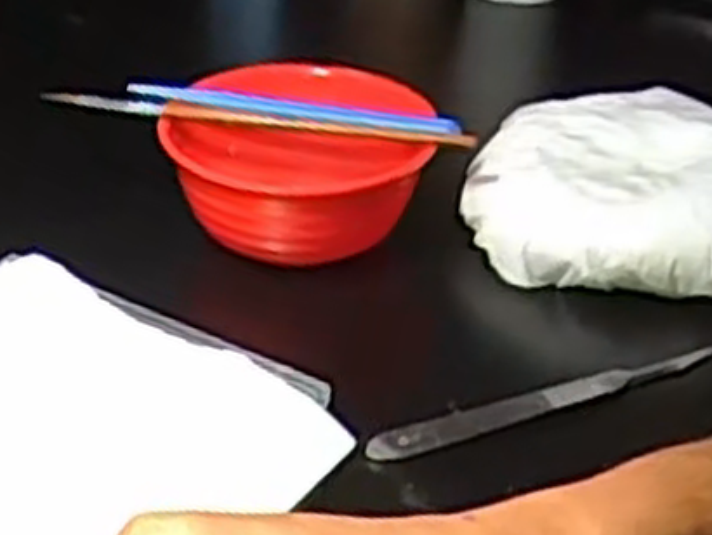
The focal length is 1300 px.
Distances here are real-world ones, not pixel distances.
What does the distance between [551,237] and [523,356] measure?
58 millimetres

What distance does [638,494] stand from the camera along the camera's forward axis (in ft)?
0.976

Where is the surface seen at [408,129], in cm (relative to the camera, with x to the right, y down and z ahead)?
(2.0, -5.4, 51.3)

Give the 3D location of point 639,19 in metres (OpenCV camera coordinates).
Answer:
(0.160, -0.142, 0.770)

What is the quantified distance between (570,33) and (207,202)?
0.347 metres

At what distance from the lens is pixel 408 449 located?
1.435ft

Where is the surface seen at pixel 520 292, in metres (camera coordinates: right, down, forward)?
(0.063, 0.010, 0.525)

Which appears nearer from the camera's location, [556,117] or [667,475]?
[667,475]

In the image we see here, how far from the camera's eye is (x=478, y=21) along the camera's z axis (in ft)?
2.583

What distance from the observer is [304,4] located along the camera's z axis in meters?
0.855

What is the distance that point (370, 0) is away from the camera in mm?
850

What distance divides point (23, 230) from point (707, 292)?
0.387m

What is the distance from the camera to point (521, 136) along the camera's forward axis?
54.9 cm

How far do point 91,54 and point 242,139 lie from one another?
238mm

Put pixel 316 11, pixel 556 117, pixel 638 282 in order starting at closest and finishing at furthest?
1. pixel 638 282
2. pixel 556 117
3. pixel 316 11

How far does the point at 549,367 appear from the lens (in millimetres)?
540

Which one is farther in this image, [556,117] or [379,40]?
[379,40]

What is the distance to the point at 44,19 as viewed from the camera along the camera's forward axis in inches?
28.32

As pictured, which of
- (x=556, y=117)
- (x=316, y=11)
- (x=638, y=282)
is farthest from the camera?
(x=316, y=11)

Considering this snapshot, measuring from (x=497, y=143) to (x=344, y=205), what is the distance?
9.3 cm

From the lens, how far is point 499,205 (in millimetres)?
524

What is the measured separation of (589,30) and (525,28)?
1.41 inches
